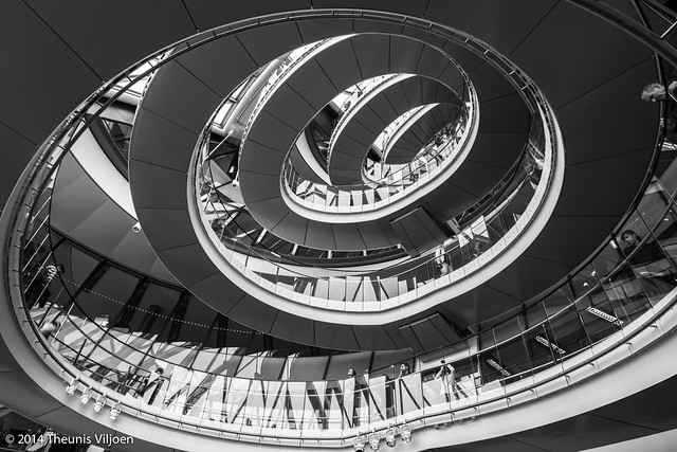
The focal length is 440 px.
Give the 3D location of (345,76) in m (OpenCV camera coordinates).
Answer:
(0.17, -3.58, 10.64)

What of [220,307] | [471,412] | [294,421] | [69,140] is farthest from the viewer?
[220,307]

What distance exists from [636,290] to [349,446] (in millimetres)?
5367

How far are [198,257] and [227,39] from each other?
4766 mm

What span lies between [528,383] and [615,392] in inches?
53.7

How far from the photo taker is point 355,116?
1544cm

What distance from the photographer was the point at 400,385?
8.00 metres

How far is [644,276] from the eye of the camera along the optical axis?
5098 mm

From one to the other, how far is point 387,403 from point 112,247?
10.1 m

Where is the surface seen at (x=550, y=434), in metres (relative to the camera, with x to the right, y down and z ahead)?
(3.03, 2.98, 6.34)

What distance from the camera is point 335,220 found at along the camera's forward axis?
41.3 ft

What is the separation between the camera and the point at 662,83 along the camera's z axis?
4.19 m

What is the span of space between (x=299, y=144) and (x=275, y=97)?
24.7 ft

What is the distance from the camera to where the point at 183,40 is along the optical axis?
450cm

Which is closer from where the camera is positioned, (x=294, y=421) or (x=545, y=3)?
(x=545, y=3)

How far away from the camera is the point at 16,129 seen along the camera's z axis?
418 cm

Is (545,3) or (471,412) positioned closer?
(545,3)

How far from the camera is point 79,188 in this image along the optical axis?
1230 centimetres

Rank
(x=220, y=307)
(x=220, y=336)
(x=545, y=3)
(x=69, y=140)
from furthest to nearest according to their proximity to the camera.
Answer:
(x=220, y=336) > (x=220, y=307) > (x=545, y=3) > (x=69, y=140)

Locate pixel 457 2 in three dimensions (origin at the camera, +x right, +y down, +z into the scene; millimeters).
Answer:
(1342, -2517, 5000)

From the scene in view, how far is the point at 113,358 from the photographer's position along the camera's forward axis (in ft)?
28.3

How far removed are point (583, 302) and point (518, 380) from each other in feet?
5.02

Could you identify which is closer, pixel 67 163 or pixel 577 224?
pixel 577 224
